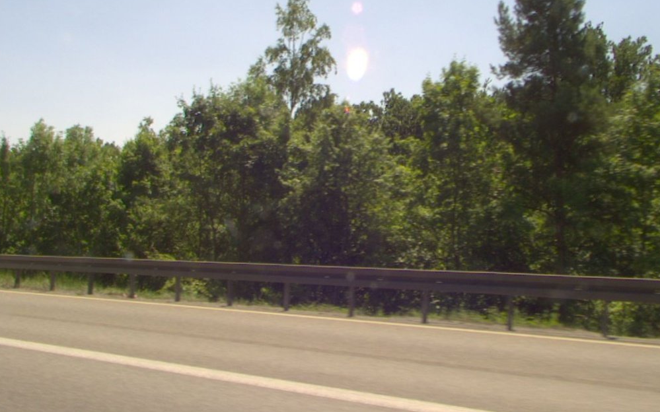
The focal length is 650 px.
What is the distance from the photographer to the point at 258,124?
21.9 metres

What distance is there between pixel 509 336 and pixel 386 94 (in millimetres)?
44602

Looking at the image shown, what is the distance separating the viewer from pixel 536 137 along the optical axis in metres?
18.5

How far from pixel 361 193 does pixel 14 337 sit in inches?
434

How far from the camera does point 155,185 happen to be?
28.1 metres

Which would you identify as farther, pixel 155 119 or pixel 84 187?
pixel 155 119

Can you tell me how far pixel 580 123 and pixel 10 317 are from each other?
1376 cm

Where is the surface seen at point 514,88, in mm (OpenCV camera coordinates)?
(5322, -3273, 18781)

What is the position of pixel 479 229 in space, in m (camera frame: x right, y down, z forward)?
(3.99, 0.59, 17.23)

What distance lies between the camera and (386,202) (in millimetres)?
18924

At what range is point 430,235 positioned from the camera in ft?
59.3

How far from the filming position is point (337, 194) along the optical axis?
1988cm

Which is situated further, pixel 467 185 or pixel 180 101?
pixel 180 101

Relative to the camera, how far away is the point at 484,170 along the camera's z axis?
20.5 metres

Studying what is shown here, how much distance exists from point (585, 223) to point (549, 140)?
2981 mm

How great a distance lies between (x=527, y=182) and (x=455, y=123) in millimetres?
3402

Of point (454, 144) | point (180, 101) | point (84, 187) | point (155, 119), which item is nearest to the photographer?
point (454, 144)

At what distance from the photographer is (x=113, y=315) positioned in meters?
10.2

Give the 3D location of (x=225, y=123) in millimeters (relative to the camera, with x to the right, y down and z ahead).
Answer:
(-3419, -2602, 21280)

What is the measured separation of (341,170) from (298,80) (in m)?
9.33

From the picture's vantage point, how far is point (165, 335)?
27.8 feet

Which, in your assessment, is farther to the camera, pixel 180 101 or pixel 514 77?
pixel 180 101

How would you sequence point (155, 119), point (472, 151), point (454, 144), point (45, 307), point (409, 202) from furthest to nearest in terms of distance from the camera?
point (155, 119) → point (472, 151) → point (409, 202) → point (454, 144) → point (45, 307)
